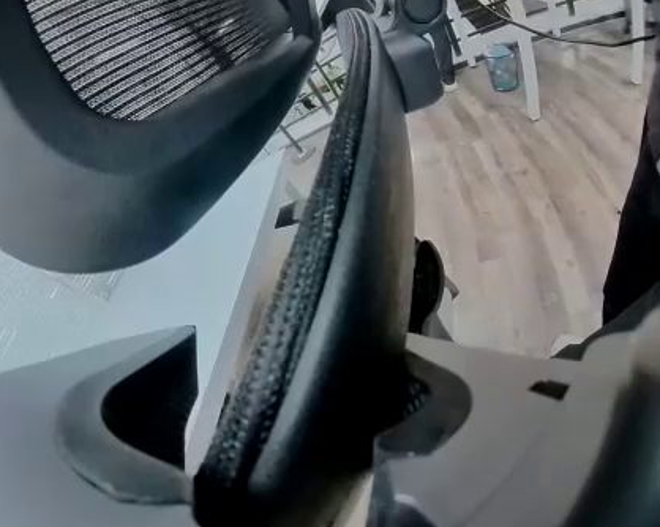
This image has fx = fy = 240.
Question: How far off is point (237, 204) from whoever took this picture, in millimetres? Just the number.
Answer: 645

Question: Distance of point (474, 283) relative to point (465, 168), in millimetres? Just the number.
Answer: 618

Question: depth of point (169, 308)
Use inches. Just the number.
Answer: 20.9

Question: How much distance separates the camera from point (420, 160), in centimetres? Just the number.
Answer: 131.8

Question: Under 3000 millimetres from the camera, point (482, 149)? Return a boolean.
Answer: true

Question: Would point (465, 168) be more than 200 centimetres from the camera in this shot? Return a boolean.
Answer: false

